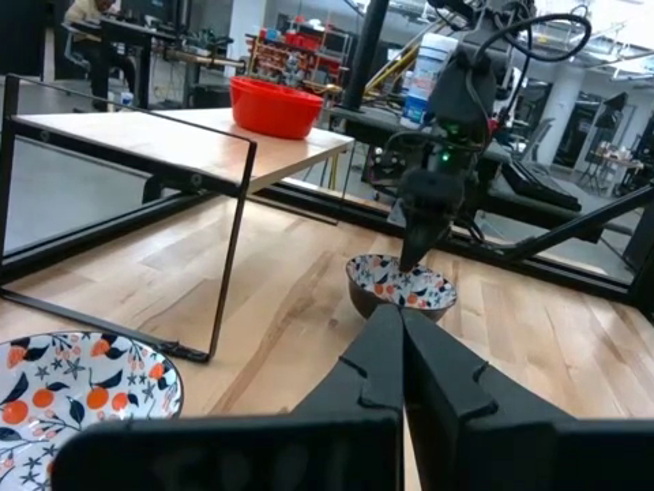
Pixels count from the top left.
Is the gap between the camera and the spot at (304,157) smaller than 0.3 m?
A: Yes
B: No
B: No

Is the gap between the camera and the spot at (284,368) smaller than 0.19 m?
A: No
B: Yes
A: No

Is the gap between the camera and the spot at (315,401) smaller than 0.03 m?
A: No
B: Yes
A: No

Is the gap between the camera and the spot at (76,427) smaller than 0.67 m?
A: No
B: Yes
B: Yes

Is the gap between the camera and the spot at (496,93) smaller than 0.91 m?
A: Yes
B: No
A: Yes

Is the gap between the camera and the spot at (0,207) smaller than 0.22 m?
A: Yes
B: No
B: No

